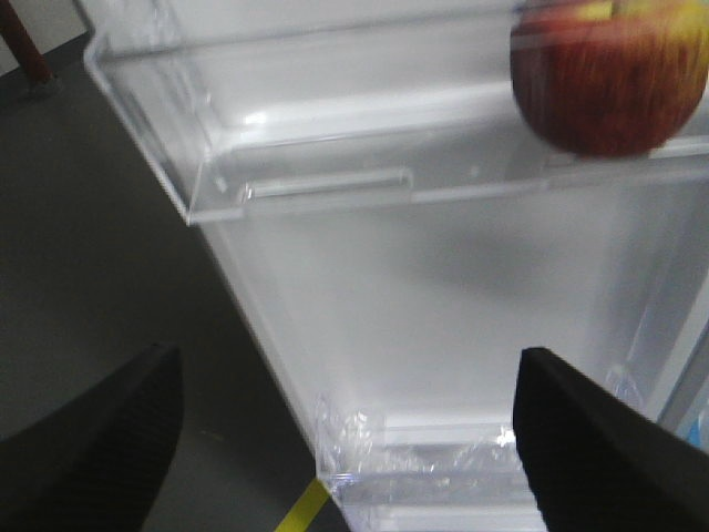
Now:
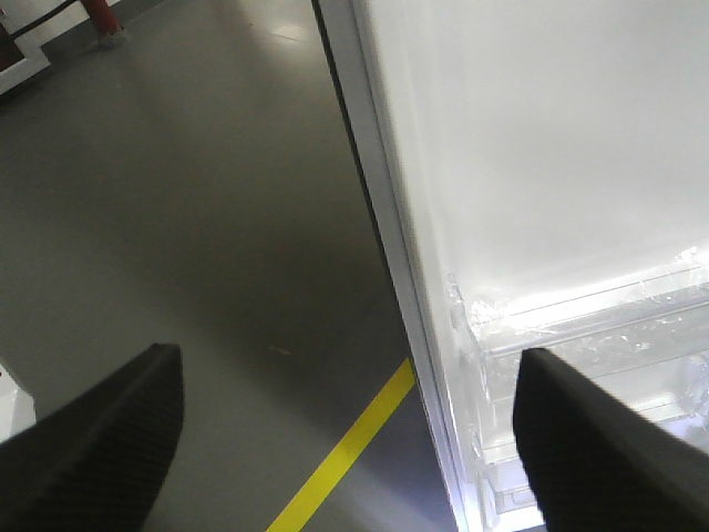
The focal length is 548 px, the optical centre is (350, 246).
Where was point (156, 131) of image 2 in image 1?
[87, 193]
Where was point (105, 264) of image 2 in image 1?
[27, 343]
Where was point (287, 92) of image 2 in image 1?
hidden
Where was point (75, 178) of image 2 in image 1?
out of view
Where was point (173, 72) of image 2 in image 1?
[107, 128]
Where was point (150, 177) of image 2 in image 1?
[78, 245]
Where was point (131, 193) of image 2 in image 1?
[57, 262]
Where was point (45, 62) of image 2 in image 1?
out of view
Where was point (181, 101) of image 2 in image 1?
[114, 160]
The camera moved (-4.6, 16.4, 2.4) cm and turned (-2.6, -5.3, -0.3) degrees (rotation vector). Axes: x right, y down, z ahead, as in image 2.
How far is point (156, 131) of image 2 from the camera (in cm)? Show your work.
In image 1: (87, 193)
Lens distortion: small
Without the rotation = (87, 193) rotated by (2.6, 5.3, 0.3) degrees = (146, 169)
Shift in y = 169 - 131 = 38 px
Pixels from centre = 169 - 246 = -77 px
Depth = (focal length · move down - pixels from centre · move ahead) / shift = (548 · 16.4 - (-77) · 2.4) / 38 = (8987.2 - (-184.8)) / 38 = 9172 / 38 = 241.4 cm
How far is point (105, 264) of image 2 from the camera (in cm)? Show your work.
In image 1: (27, 343)
Lens distortion: small
Without the rotation = (27, 343) rotated by (2.6, 5.3, 0.3) degrees = (93, 312)
Shift in y = 312 - 264 = 48 px
Pixels from centre = 312 - 246 = 66 px
Depth = (focal length · move down - pixels from centre · move ahead) / shift = (548 · 16.4 - 66 · 2.4) / 48 = (8987.2 - 158.4) / 48 = 8828.8 / 48 = 183.9 cm
